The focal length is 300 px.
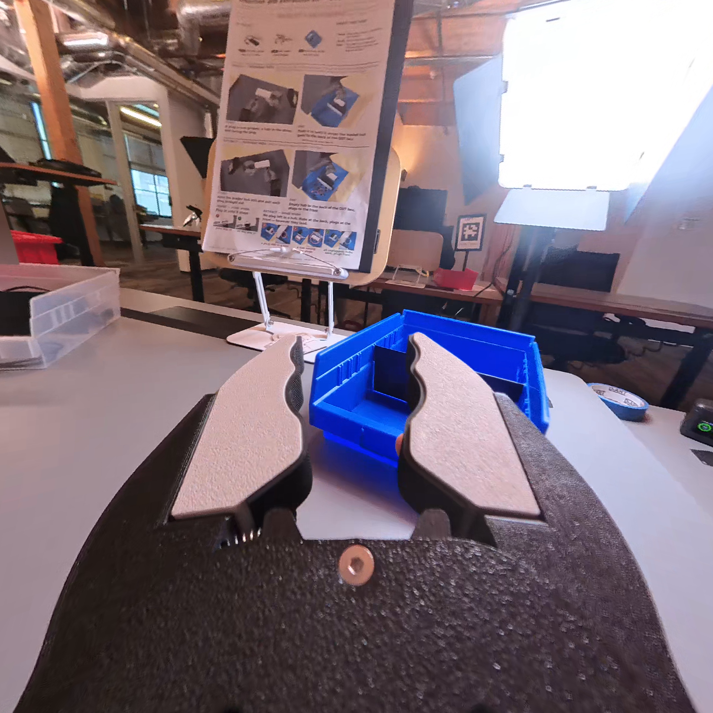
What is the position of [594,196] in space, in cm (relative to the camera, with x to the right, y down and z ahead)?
(41.3, -27.8, 51.9)

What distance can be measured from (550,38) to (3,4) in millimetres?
5541

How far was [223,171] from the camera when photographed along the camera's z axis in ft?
1.724

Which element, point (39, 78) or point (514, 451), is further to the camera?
point (39, 78)

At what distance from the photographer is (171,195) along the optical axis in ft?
15.214

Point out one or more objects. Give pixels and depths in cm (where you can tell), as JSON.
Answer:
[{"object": "blue tape roll", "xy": [621, 401]}, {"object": "blue bin", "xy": [463, 328], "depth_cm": 49.6}, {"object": "bins", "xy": [364, 426], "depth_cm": 28.8}]

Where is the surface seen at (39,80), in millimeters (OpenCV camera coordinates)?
(-3301, -2883, 3119)

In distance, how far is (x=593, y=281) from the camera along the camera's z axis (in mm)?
2099

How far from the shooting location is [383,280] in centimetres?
178.7

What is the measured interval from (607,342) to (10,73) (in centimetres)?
709.0

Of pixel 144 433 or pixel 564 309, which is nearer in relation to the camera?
pixel 144 433

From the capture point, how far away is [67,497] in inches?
9.65

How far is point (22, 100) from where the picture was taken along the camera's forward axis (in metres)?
4.498

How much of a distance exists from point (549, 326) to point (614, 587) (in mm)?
2268

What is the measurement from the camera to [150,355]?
19.58 inches

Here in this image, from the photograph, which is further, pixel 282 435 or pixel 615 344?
pixel 615 344

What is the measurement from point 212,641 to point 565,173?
0.704m

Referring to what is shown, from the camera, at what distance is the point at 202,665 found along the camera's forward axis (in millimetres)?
40
